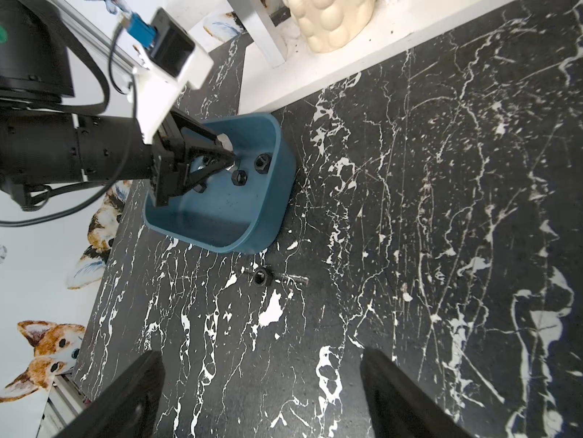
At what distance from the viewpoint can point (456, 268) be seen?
215 millimetres

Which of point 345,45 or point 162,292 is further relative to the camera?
point 162,292

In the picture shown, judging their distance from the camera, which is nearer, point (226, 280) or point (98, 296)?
point (226, 280)

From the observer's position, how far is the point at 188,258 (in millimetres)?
382

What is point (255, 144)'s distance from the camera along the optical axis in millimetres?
368

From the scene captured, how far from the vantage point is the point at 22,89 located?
16.6cm

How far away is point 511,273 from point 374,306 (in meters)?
0.099

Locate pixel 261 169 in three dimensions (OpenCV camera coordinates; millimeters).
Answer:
(-44, -64, 338)

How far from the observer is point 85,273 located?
1.765 ft

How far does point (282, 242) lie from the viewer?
0.304 metres

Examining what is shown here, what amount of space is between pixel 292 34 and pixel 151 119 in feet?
0.975

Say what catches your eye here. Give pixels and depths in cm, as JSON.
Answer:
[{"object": "black nut", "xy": [261, 276], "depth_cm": 29.8}]

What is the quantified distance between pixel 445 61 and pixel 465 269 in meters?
0.200

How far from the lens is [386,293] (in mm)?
233

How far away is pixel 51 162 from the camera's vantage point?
18.9 cm

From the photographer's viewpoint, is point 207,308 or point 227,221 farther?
point 227,221

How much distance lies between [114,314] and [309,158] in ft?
1.514

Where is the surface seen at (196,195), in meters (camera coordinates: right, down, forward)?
(-0.171, -0.039, 0.417)
